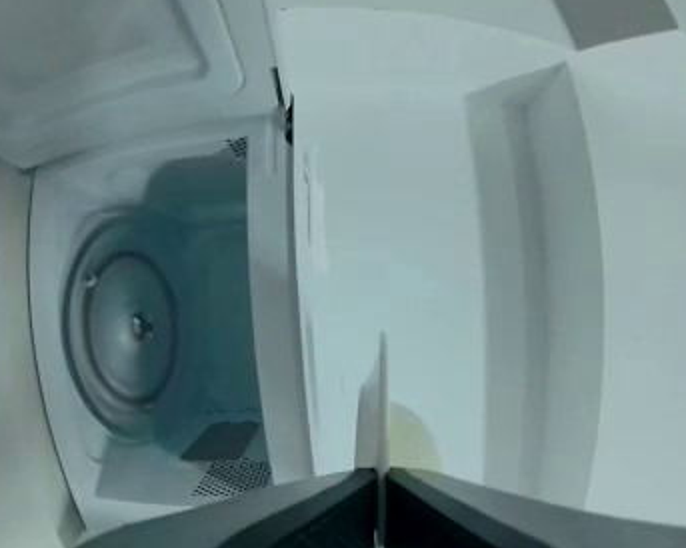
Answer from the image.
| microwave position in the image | 181,227 |
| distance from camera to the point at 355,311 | 546mm |
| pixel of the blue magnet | no blue magnet visible |
